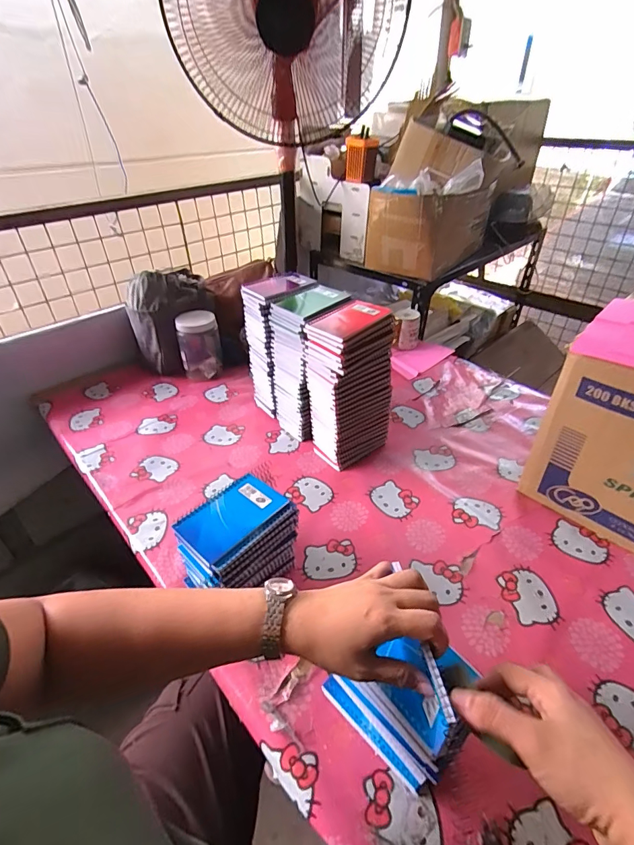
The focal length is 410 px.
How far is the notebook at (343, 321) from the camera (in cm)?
70.0
